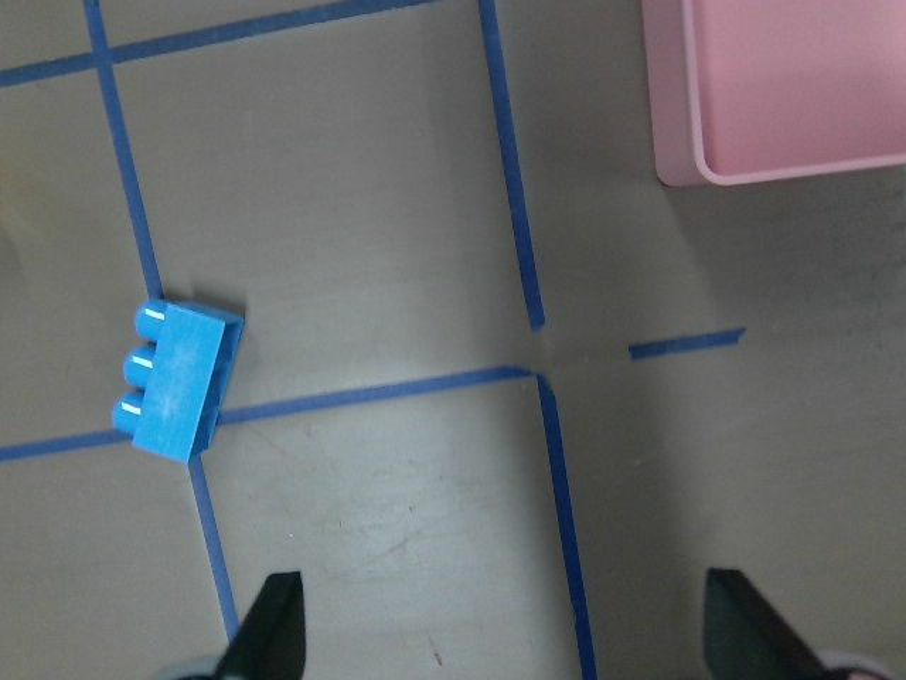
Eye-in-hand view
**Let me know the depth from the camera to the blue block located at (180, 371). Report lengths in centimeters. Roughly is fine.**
40

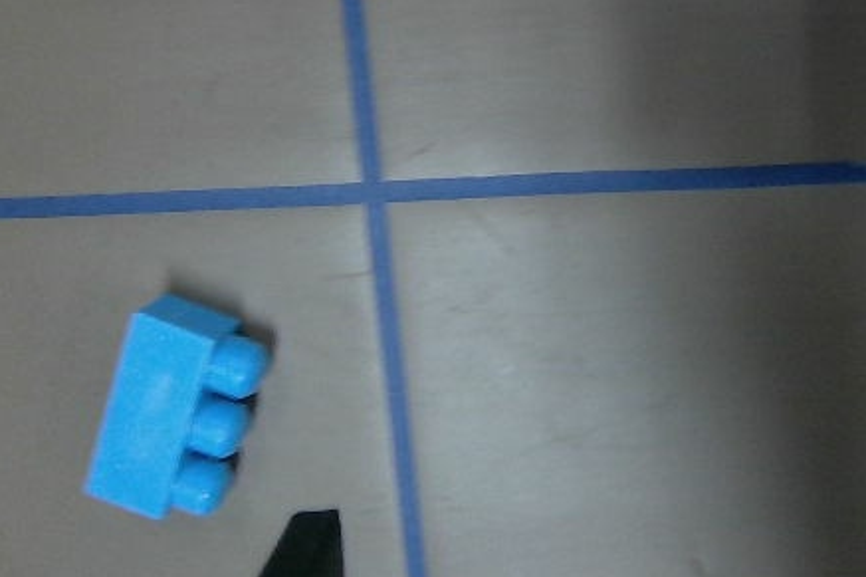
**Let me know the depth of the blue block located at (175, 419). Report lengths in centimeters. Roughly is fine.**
42

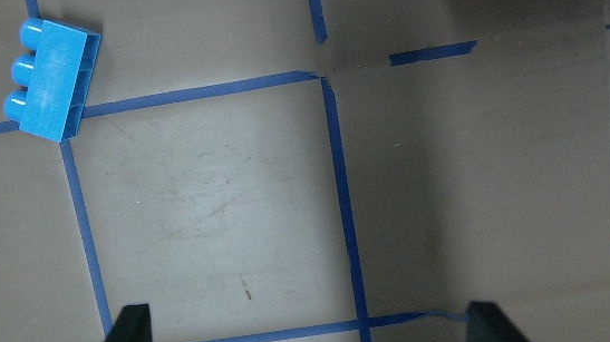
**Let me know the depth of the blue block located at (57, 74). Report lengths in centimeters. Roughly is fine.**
42

